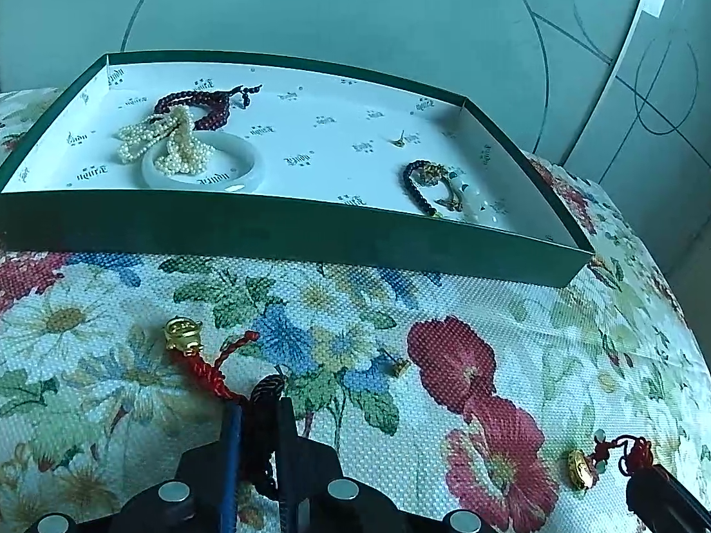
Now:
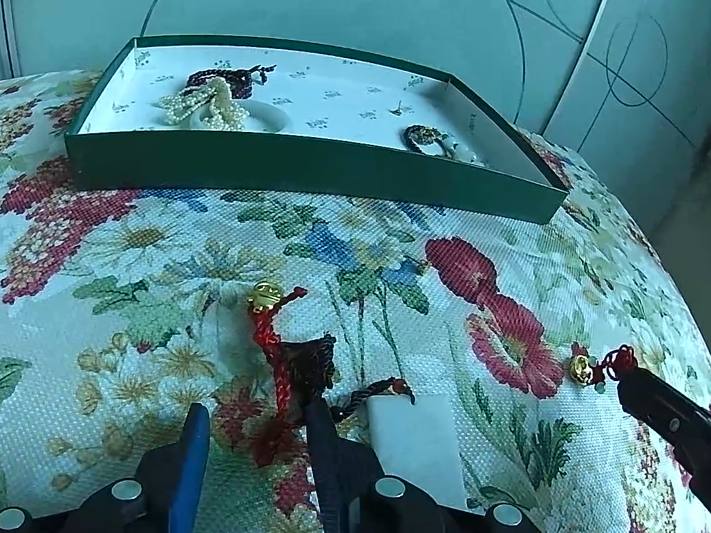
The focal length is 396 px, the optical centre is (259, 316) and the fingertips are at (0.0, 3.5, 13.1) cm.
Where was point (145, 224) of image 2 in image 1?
[67, 301]
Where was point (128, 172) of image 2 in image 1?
[53, 237]
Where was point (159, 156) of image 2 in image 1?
[87, 219]
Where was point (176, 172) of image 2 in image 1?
[106, 236]
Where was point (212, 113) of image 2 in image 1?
[168, 151]
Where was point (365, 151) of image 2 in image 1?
[341, 213]
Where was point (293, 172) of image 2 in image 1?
[249, 238]
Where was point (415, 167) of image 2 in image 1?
[404, 231]
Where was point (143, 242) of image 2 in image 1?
[61, 326]
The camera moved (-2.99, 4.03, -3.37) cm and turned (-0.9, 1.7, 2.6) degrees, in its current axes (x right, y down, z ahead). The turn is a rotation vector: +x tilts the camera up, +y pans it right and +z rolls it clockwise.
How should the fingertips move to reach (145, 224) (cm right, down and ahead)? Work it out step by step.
Same point in image 1: (67, 301)
Lens distortion: too large to triangulate
Estimated depth ≈ 18.5 cm
Right of the camera ≈ -5.6 cm
Down from the camera ≈ -4.5 cm
From the fingertips = (right, down, depth) − fingertips = (-5.6, -4.5, 18.5) − (0.0, 3.5, 13.1) = (-5.6, -8.0, 5.4) cm
Would the fingertips close on that exact spot? no
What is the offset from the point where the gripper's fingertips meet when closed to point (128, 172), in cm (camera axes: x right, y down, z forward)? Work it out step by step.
Same point in image 1: (53, 237)
Lens distortion: too large to triangulate
Estimated depth ≈ 19.0 cm
Right of the camera ≈ -6.8 cm
Down from the camera ≈ -7.5 cm
From the fingertips = (right, down, depth) − fingertips = (-6.8, -7.5, 19.0) − (0.0, 3.5, 13.1) = (-6.8, -11.0, 5.9) cm
Would the fingertips close on that exact spot? no
